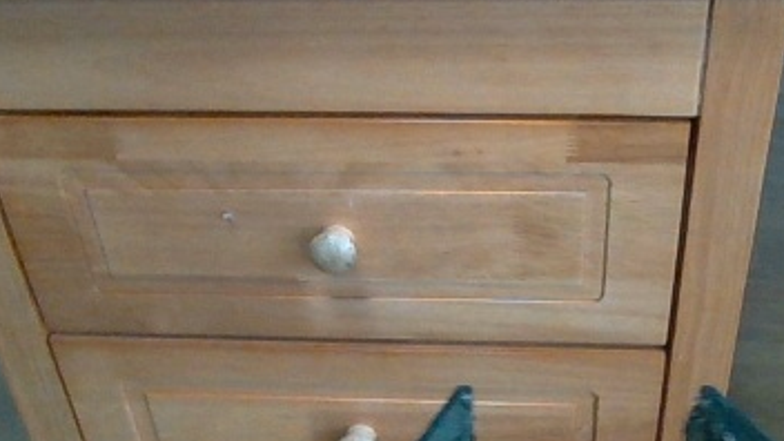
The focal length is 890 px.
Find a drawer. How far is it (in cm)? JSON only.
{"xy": [159, 226], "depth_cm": 48.8}
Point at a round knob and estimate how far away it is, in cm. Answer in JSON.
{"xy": [330, 248], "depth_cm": 46.8}
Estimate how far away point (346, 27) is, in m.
0.423
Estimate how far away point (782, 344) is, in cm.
90.9
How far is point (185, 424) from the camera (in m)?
0.569
